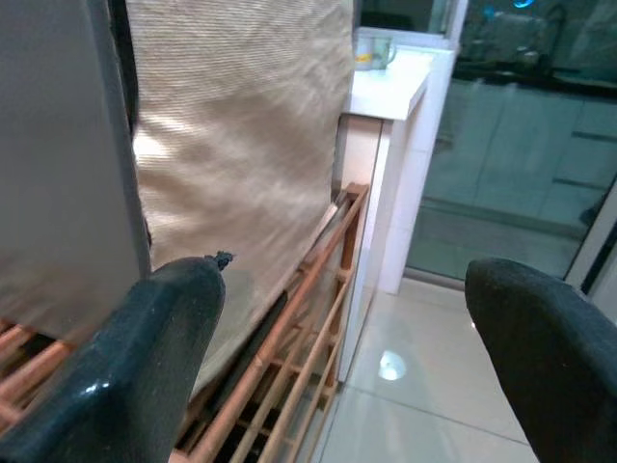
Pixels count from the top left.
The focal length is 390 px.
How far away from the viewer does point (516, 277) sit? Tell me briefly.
Looking through the camera, point (516, 277) is about 8.6 centimeters away.

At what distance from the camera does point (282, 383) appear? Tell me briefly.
Point (282, 383) sits 56.8 centimeters from the camera.

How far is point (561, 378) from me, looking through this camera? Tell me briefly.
The z-distance from the camera to point (561, 378) is 6.7 centimeters.

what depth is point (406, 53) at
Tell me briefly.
Measured from the camera, point (406, 53) is 102.6 centimeters away.

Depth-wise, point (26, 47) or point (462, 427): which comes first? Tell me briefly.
Between point (26, 47) and point (462, 427), the lens is nearest to point (26, 47).

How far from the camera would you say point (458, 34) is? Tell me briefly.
Looking through the camera, point (458, 34) is about 104.0 centimeters away.

